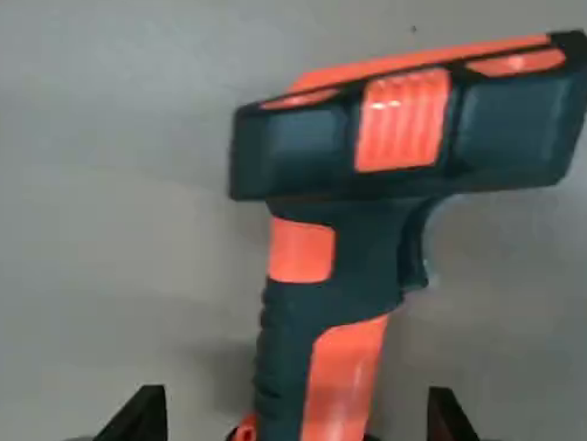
Tell me the distance from the camera to pixel (x=212, y=304). Answer in mm. Just the number.
195

From the camera's point of view, which is nearer: pixel (x=77, y=349) or pixel (x=408, y=70)?
pixel (x=408, y=70)

Which object, pixel (x=274, y=415) or pixel (x=96, y=7), has more distance to the camera?
pixel (x=96, y=7)

Please determine how far apart pixel (x=96, y=7) and pixel (x=501, y=280) are. Answer in mm. Just the number.
192

Let me know the depth of pixel (x=154, y=151). Answer in mm. Just the number.
188

Can you tell how far pixel (x=501, y=280) is from the camera, in mm? Just the number.
181

Between pixel (x=212, y=304) and pixel (x=77, y=349), how far is it, in mm? Just the number.
66

